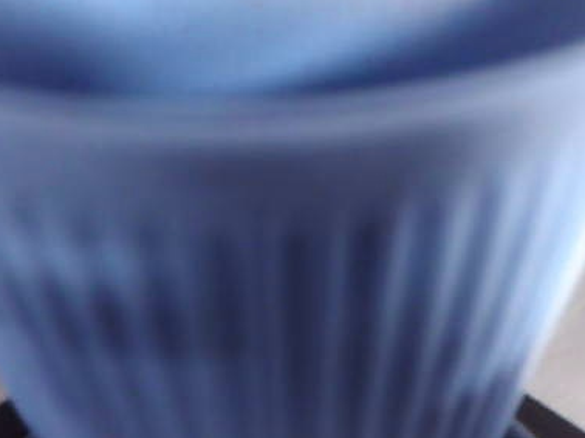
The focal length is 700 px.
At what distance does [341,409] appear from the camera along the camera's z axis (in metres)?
0.071

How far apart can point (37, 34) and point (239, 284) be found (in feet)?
0.205

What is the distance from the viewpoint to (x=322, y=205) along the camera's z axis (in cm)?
6.9

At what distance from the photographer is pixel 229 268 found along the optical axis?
0.067 metres

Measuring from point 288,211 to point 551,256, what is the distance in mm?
35

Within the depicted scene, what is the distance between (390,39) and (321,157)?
0.059 metres

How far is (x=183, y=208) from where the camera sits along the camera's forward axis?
2.71 inches

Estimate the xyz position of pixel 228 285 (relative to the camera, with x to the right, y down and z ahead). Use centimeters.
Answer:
(-0.6, 0.6, 6.7)

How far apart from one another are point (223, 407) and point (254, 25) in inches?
3.01

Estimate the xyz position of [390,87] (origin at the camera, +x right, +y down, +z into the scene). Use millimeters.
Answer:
(17, -22, 119)

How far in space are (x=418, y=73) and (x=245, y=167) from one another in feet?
0.206

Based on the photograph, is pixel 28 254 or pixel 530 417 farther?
pixel 530 417

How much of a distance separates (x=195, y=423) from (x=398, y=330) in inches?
0.89

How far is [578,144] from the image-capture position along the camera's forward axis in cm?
9.0

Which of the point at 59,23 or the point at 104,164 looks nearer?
the point at 104,164

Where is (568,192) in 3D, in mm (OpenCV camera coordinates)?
(34, -3, 86)

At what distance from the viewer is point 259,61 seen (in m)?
0.126

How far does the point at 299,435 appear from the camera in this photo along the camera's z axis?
70 millimetres

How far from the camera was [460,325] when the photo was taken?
7.7cm

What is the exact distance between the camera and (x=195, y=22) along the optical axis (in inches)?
4.77

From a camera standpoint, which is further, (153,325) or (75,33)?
(75,33)
